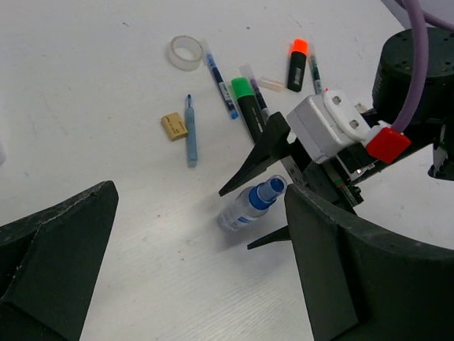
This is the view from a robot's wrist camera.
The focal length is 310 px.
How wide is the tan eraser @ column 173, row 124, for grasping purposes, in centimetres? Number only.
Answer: 2.5
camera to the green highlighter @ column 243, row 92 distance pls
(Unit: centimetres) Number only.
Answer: 44.5
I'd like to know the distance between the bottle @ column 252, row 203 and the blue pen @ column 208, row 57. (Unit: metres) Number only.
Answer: 0.267
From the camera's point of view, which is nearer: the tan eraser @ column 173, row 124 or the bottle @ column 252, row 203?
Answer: bottle
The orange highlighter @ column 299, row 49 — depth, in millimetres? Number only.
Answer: 521
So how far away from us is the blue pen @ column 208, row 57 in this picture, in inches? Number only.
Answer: 18.4
